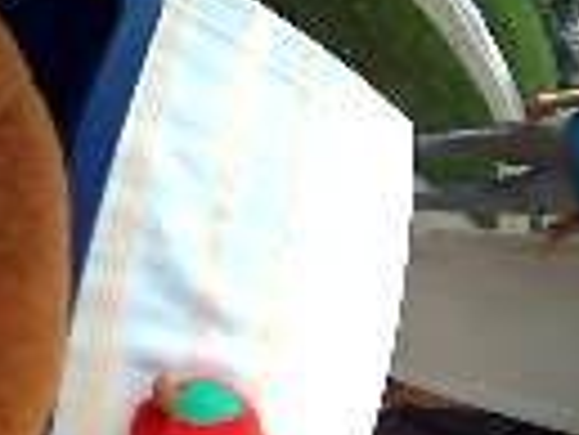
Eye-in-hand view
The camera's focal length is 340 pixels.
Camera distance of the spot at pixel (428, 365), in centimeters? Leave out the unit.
165.3
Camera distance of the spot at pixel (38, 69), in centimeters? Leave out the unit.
12.5
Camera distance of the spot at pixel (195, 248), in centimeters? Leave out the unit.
21.6
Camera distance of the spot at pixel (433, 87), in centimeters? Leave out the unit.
245.9
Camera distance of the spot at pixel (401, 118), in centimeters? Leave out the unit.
43.3
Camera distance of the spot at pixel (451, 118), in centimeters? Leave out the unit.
268.3
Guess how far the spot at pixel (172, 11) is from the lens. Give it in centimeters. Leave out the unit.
20.9
